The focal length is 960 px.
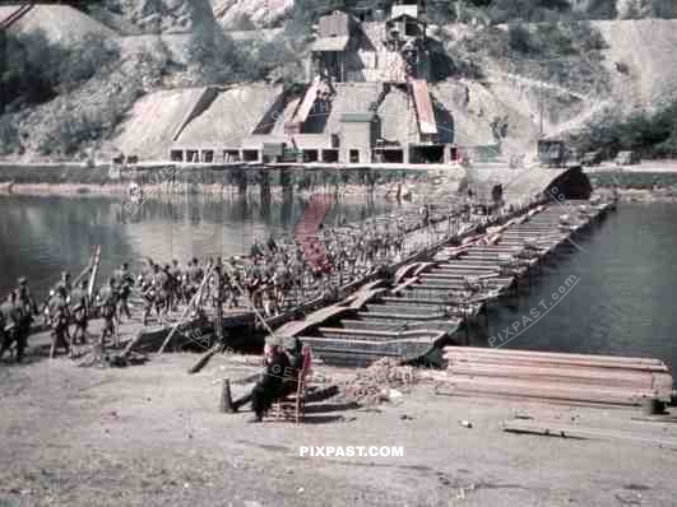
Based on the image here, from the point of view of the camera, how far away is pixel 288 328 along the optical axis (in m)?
24.7

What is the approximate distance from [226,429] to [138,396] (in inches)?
104

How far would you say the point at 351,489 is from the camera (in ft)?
39.4

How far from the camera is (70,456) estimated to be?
1316 centimetres

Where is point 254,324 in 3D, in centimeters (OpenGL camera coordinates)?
(-224, -188, -2547)

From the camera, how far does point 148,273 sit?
2618cm

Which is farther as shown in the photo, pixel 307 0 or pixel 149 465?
pixel 307 0

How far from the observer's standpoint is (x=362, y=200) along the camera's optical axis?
76309mm

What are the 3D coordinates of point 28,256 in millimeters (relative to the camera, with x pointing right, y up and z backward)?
(-15292, -157, -47250)

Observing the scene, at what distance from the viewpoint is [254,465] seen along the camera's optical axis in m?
12.8

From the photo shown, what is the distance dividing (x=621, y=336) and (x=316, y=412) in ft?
54.6

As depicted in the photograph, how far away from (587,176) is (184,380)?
214ft

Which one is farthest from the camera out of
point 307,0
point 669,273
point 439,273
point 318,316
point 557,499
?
point 307,0

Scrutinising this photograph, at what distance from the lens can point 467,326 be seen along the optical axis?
28.1 m

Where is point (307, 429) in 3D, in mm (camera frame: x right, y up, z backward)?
(-466, -2688, -14563)

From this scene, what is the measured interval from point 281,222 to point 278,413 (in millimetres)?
47159

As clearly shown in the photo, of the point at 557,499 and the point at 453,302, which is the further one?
the point at 453,302

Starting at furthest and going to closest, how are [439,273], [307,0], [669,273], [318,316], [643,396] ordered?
[307,0]
[669,273]
[439,273]
[318,316]
[643,396]

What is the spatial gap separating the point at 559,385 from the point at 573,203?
52.3 meters

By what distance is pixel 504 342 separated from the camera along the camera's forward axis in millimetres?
29380

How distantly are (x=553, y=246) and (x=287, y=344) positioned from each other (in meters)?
30.5

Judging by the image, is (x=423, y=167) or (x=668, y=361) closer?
(x=668, y=361)

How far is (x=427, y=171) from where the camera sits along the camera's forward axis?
249 ft
